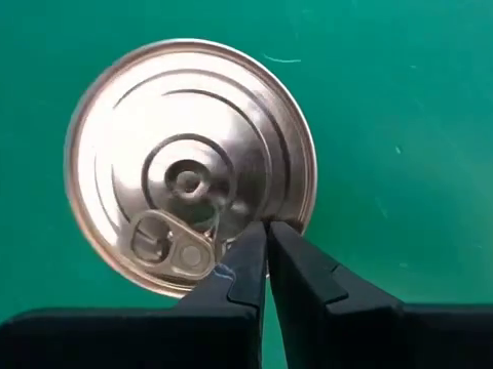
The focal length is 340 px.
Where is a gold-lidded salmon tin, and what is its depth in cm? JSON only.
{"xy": [192, 157], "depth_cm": 12.1}
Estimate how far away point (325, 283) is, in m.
0.065
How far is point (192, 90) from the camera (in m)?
0.119
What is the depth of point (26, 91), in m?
0.177
